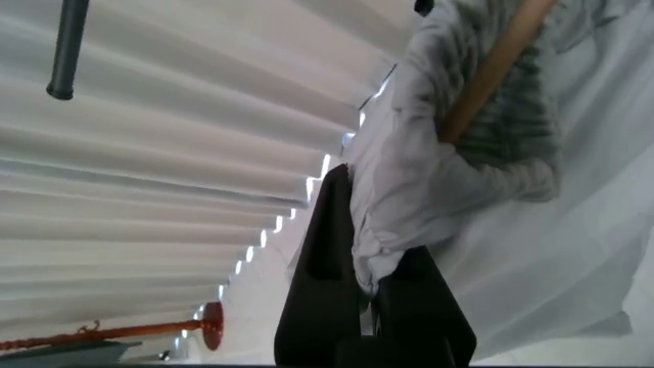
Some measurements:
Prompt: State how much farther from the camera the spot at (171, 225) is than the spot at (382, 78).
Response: The range offset of the spot at (171, 225) beyond the spot at (382, 78) is 0.24 m.

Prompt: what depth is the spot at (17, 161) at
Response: The estimated depth of the spot at (17, 161) from the camera is 1.16 m.

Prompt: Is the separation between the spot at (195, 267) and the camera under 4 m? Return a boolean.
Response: true

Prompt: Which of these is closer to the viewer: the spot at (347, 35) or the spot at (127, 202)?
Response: Between the spot at (347, 35) and the spot at (127, 202), the one more in the foreground is the spot at (347, 35).

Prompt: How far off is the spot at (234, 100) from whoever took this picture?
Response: In camera coordinates, the spot at (234, 100) has a depth of 1.28 m.

